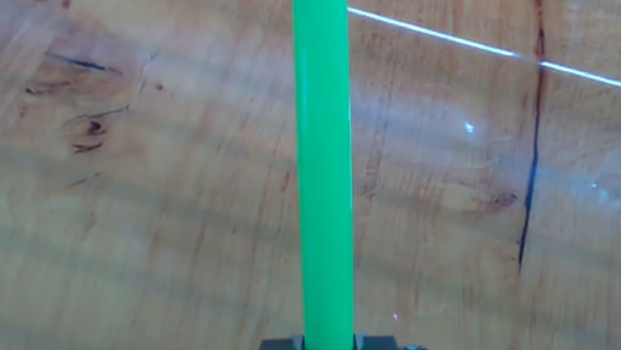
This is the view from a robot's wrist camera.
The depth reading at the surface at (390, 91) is 362 millimetres.
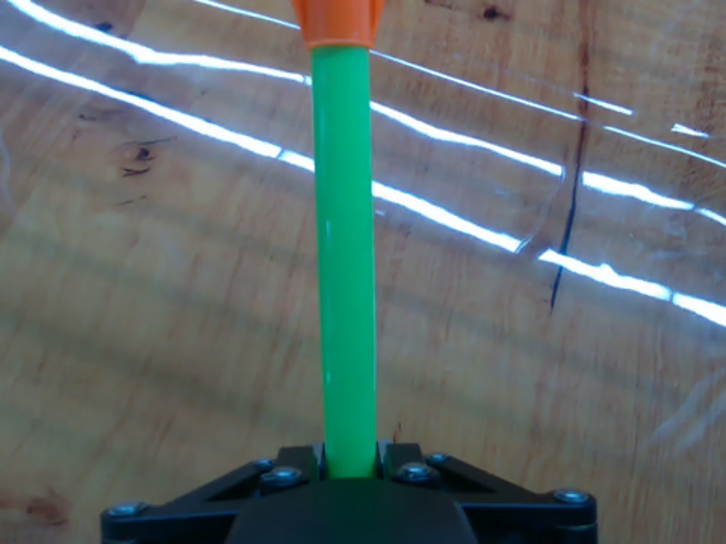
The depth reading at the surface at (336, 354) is 143 millimetres.
